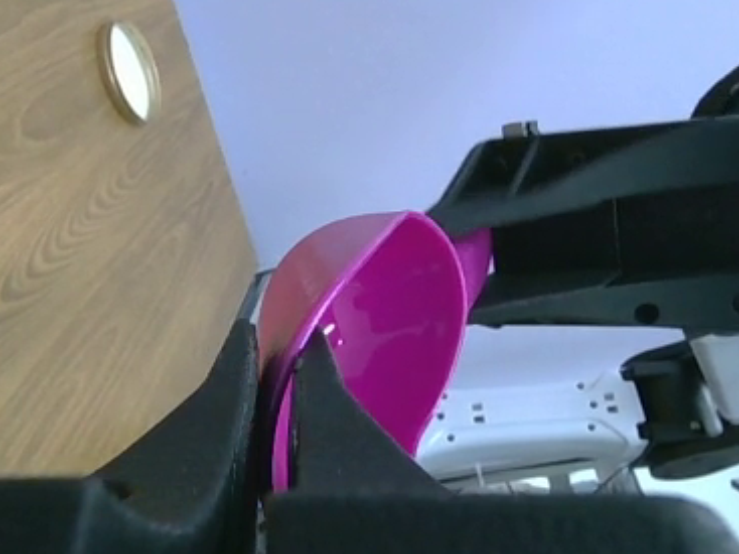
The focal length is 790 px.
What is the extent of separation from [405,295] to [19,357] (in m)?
0.280

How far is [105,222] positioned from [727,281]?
1.329 feet

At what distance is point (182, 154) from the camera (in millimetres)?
714

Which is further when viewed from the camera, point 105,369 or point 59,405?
point 105,369

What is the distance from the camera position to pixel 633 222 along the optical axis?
0.900ft

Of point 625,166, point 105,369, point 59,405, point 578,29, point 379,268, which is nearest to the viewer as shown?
point 379,268

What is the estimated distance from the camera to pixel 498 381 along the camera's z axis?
0.908 m

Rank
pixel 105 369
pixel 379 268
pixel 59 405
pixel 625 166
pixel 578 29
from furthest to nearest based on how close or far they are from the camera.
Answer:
1. pixel 578 29
2. pixel 105 369
3. pixel 59 405
4. pixel 625 166
5. pixel 379 268

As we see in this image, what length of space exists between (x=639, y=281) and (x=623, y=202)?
27mm

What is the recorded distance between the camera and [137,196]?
23.62 inches

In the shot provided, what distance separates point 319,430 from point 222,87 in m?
0.780

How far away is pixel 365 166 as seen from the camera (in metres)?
0.861

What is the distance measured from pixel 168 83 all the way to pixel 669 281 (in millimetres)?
555

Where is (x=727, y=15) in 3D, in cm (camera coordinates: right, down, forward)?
(35.2, -25.8, 78.3)

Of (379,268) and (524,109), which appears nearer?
(379,268)

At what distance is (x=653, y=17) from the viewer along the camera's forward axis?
30.96 inches

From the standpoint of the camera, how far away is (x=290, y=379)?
11.6 centimetres

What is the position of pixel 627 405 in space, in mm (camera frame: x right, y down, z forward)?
(198, 99, 626)

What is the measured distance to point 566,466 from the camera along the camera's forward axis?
621 mm

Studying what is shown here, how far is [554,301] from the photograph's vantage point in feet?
0.874

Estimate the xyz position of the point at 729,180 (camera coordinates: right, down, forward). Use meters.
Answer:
(0.119, -0.032, 0.266)

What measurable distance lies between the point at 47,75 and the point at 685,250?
40.5 cm

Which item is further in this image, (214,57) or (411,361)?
(214,57)
